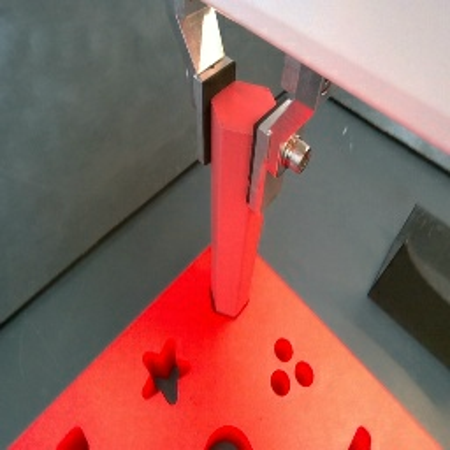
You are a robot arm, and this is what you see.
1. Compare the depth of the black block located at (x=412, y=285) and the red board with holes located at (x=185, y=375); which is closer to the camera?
The red board with holes.
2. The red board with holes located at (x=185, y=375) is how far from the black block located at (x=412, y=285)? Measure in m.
0.22 m.
